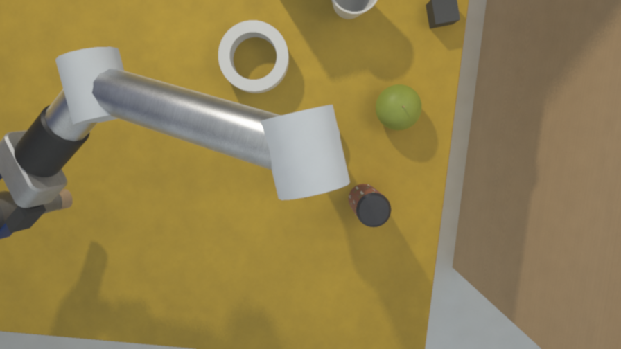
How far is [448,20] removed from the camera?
86.0cm

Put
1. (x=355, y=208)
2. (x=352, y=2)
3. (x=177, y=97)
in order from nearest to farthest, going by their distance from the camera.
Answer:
(x=177, y=97) → (x=355, y=208) → (x=352, y=2)

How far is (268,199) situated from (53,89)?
1.342 ft

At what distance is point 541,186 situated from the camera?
1.215 metres

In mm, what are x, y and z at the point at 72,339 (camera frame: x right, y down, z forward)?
(-811, 563, 1797)

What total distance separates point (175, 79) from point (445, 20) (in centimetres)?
46.2

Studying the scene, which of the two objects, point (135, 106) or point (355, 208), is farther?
point (355, 208)

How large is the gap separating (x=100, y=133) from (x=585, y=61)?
95.2 centimetres

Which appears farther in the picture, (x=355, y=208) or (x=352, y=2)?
(x=352, y=2)

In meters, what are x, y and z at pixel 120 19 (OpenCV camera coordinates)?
(-0.319, -0.262, 0.887)

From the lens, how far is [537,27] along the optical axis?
1.322m

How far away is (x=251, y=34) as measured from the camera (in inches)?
34.12

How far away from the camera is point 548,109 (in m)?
1.219

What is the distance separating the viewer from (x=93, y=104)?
0.549 metres

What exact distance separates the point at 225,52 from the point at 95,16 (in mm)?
238

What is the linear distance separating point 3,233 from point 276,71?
458 millimetres

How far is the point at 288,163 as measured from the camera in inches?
17.52

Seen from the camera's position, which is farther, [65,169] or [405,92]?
[65,169]

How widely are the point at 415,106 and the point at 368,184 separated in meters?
0.158

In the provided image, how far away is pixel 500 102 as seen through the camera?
1.515m

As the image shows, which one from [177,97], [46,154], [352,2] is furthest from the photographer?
[352,2]

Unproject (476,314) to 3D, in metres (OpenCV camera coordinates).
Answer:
(0.573, 0.485, 1.821)

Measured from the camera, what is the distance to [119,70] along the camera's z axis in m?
0.557
